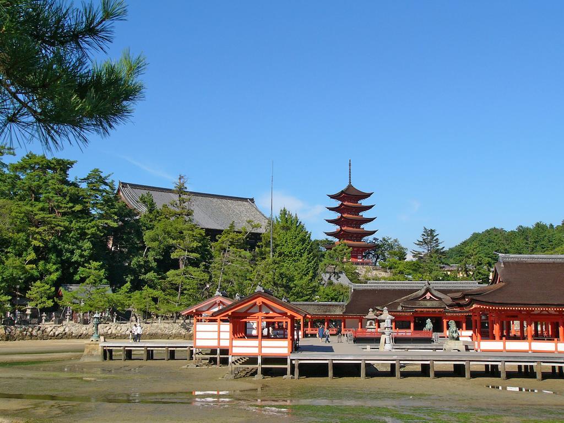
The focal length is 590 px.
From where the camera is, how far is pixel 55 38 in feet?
29.2

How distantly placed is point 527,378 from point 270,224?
45.1 metres

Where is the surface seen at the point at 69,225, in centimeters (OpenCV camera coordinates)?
(-1622, 107, 4528)

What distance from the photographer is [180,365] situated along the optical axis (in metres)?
27.6

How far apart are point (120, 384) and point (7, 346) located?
2098 centimetres

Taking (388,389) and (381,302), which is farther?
(381,302)

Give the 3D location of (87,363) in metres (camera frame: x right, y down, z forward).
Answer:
(-9.21, 7.20, 28.05)

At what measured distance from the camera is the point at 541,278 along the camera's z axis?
2722cm

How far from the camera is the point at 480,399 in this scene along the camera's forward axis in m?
18.3

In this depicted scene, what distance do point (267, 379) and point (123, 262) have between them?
3207cm

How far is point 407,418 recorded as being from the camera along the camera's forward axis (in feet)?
50.1

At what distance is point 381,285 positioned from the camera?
44844 mm

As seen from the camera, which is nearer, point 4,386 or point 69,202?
point 4,386

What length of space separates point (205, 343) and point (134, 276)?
2566 cm

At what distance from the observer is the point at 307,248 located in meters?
59.8

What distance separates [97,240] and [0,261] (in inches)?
321

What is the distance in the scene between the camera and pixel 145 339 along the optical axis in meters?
44.8

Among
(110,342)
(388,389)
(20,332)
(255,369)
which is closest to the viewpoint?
(388,389)

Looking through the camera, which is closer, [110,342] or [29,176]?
[110,342]

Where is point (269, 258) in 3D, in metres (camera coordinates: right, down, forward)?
(-1.12, 4.04, 51.50)

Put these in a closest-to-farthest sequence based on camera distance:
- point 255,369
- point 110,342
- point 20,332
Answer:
point 255,369 → point 110,342 → point 20,332

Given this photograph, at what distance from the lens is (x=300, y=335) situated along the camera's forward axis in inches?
1649

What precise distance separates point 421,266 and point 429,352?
1766 inches
